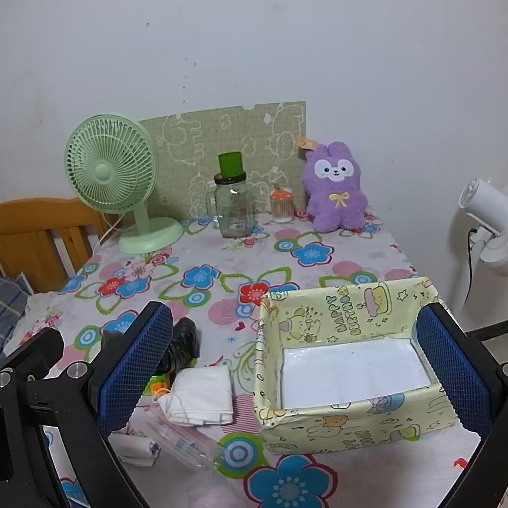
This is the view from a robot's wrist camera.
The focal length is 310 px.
[INFO] the purple plush bunny at 330,176 - width: 4.7 in
[INFO] 3D distance between the green desk fan at 110,157 and the wooden headboard at 33,245: 25.3 in
